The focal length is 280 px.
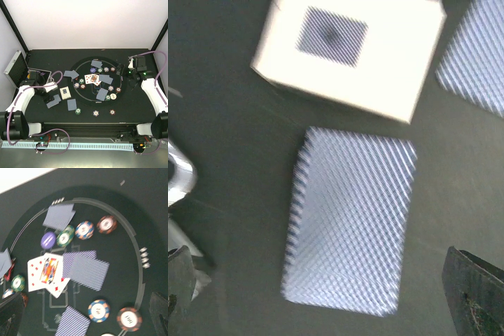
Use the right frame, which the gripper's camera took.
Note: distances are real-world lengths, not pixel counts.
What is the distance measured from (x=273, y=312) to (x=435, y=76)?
0.190m

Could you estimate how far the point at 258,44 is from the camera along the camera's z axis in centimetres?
17.5

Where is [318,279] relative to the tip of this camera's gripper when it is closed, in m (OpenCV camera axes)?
(-0.006, 0.041, 0.089)

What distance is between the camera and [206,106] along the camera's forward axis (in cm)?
17.8

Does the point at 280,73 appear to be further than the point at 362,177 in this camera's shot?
No

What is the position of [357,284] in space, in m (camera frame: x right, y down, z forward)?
(0.014, 0.078, 0.185)

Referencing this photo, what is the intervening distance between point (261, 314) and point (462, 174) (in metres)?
0.166

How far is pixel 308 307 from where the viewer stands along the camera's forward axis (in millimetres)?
187

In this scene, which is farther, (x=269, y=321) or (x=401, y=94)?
(x=269, y=321)

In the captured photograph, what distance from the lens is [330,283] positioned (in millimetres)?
185

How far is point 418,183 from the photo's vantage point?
0.594 ft

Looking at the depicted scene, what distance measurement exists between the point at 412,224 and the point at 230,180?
124mm

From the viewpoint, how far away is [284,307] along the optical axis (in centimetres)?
18.7

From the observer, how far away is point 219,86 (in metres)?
0.177

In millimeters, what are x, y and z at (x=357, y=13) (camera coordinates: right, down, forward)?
(12, -87, 155)

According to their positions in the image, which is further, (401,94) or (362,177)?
(362,177)

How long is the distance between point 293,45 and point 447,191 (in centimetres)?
13.1

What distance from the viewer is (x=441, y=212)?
0.182 meters

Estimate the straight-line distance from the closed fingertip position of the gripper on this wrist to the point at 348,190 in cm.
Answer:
8.9

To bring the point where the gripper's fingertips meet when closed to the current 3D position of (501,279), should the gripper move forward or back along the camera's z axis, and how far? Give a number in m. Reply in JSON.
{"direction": "back", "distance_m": 0.022}

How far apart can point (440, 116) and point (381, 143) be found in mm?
41

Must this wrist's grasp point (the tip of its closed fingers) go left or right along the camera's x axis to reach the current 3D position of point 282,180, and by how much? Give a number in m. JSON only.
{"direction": "left", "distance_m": 0.030}

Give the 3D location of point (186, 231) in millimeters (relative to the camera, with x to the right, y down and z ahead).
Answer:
(-104, 45, 183)

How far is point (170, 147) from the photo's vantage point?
171 mm

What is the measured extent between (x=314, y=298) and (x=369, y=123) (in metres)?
0.124
